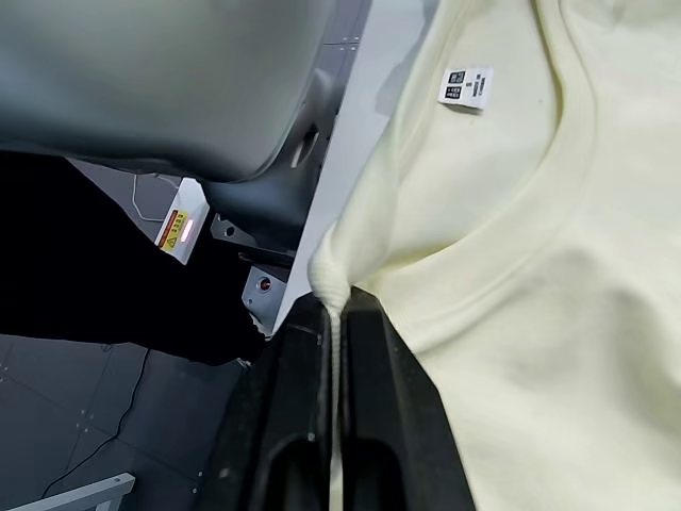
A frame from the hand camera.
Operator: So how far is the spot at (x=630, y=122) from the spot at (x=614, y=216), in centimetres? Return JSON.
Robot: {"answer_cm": 4.0}
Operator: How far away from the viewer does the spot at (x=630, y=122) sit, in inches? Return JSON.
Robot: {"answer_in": 4.7}
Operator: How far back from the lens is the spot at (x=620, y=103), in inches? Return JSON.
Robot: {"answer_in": 4.8}
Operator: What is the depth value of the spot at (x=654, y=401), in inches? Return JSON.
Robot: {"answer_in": 3.9}
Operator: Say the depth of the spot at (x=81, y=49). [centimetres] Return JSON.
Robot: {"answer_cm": 7.3}
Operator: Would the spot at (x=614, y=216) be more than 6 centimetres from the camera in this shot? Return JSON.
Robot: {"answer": true}
